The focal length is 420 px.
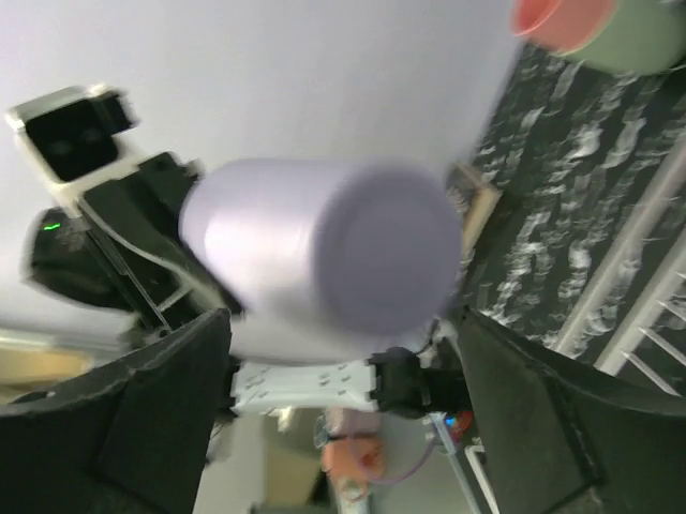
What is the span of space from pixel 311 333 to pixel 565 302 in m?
0.425

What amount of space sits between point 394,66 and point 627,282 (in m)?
0.472

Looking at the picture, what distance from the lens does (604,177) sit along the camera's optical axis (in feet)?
1.496

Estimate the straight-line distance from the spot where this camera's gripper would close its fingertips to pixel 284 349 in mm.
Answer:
821

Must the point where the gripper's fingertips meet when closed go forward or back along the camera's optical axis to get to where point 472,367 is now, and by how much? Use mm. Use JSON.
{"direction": "back", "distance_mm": 18}

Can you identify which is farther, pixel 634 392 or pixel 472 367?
pixel 472 367

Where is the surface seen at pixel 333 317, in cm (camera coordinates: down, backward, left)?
(1.6, -12.4, 0.4)

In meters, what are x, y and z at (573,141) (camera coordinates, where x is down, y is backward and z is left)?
(-0.146, -0.506, -0.276)

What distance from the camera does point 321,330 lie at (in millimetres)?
133

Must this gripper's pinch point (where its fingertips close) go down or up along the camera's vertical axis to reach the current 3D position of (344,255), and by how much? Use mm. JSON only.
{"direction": "up", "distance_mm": 21}

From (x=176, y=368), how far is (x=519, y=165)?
0.598 metres

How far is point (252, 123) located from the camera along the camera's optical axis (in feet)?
2.250

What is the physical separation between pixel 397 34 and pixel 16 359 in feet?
3.202

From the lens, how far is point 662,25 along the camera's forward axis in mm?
389

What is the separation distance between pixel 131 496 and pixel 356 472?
0.797 metres

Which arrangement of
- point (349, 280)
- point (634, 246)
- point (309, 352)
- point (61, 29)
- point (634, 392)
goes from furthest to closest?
1. point (309, 352)
2. point (61, 29)
3. point (634, 246)
4. point (349, 280)
5. point (634, 392)

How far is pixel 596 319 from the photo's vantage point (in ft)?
1.419

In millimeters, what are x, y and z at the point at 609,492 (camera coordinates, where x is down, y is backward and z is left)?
(36, -65, -41)

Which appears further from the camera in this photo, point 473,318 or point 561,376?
point 473,318

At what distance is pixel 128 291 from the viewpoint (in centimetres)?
24.3

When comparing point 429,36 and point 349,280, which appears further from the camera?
point 429,36

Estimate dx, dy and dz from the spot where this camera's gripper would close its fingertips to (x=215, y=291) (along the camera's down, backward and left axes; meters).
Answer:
(-0.006, -0.031, 0.055)

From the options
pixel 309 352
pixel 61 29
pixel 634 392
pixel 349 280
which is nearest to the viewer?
pixel 634 392

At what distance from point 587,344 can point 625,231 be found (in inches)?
4.78

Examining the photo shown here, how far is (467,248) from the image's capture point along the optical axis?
0.679 meters

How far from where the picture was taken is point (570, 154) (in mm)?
508

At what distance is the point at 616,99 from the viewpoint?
1.502 feet
